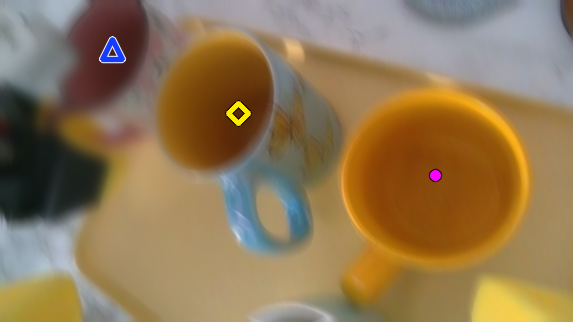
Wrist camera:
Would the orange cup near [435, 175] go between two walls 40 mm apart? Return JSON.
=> {"answer": false}
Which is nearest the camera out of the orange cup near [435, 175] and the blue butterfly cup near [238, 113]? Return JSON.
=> {"answer": "orange cup"}
